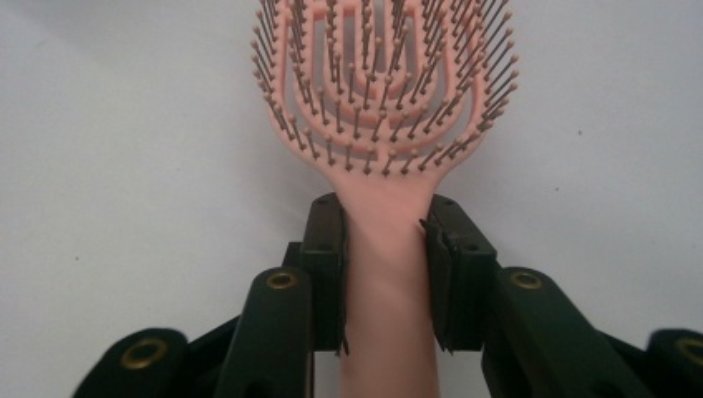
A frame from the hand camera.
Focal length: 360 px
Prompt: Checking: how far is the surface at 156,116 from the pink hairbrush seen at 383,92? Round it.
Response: Looks like 4 in.

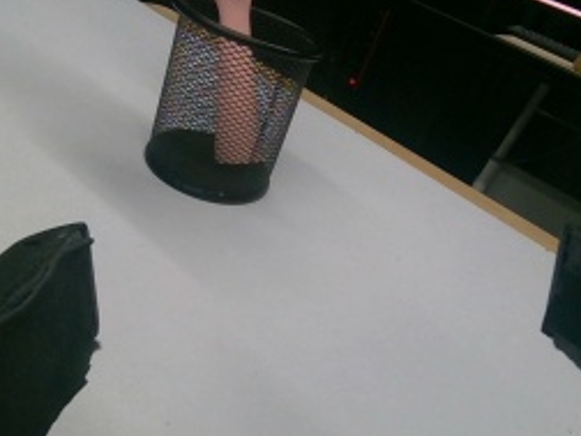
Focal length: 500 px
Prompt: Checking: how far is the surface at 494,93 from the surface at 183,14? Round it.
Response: Looks like 62 in.

